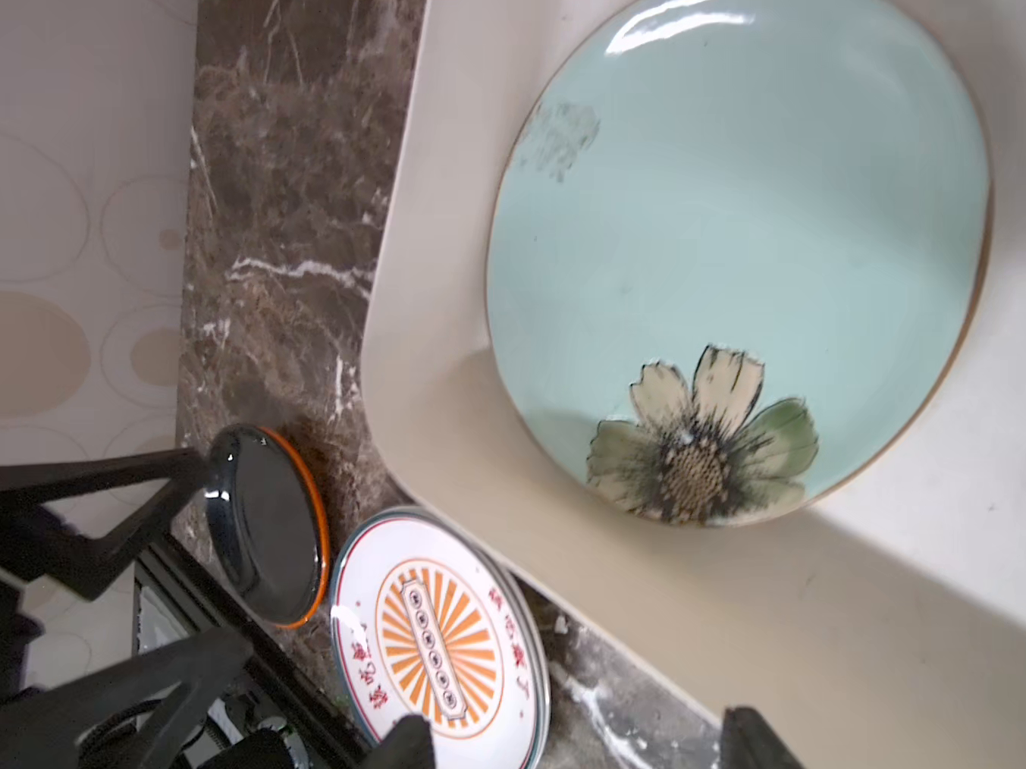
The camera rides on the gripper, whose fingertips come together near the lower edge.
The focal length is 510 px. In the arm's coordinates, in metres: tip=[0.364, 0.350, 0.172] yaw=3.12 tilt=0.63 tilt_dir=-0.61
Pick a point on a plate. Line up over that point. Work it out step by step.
Plate: at (738, 240)
Where the gripper would land: (754, 525)
Error right in the image ≈ -0.009 m
Error up in the image ≈ 0.114 m
Image right, in the arm's axes = (cos(yaw), sin(yaw)) = (cos(3.12), sin(3.12)) = (-1.000, 0.022)
Image up, in the arm's axes = (-sin(yaw), cos(yaw)) = (-0.022, -1.000)
Move = error right * image right + error up * image up = -0.009 * (-1.000, 0.022) + 0.114 * (-0.022, -1.000) = (0.006, -0.114) m
Goal = tip + move = (0.364, 0.350) + (0.006, -0.114) = (0.370, 0.236) m
Length of the move = sqrt(0.006^2 + (-0.114)^2) = 0.114 m
Lined up to begin with (within 0.02 m)? 0.114 >= 0.02, so no
